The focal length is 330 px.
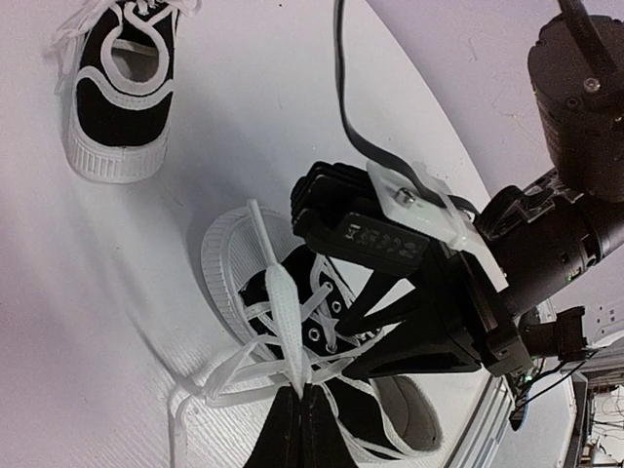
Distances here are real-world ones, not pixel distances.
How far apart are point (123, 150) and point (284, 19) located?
31.4 cm

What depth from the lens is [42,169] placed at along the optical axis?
0.18 metres

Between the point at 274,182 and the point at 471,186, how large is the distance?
1.319 feet

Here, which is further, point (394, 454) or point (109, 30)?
point (394, 454)

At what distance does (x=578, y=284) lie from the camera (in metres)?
0.55

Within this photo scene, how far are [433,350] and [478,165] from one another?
0.56m

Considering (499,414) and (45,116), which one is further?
(499,414)

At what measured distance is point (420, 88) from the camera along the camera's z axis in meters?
0.54

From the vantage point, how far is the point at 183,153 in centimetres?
25.3

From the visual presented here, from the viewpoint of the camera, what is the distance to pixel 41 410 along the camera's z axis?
14.2 cm

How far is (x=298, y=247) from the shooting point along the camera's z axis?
243mm

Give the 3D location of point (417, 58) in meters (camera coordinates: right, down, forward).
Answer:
(0.223, -0.330, 0.566)

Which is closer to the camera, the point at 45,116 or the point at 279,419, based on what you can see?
the point at 279,419

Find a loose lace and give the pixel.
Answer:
(285, 312)

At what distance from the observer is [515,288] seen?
134 millimetres

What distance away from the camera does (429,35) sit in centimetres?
52.7

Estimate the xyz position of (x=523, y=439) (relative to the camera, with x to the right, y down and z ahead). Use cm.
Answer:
(40.1, 38.6, 43.0)

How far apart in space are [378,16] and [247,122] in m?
0.47
